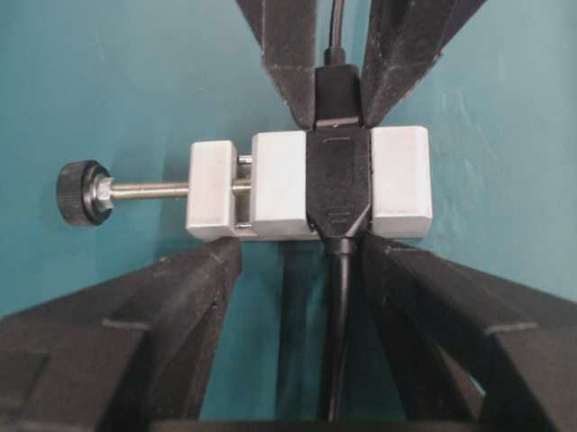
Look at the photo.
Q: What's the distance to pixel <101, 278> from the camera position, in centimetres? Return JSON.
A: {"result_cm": 17.8}
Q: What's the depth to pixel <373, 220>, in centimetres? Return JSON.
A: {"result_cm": 15.1}
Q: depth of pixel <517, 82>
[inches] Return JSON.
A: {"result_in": 7.1}
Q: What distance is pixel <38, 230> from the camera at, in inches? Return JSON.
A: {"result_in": 7.3}
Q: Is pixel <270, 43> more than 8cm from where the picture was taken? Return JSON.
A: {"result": true}
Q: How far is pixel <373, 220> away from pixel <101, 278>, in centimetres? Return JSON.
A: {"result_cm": 8.7}
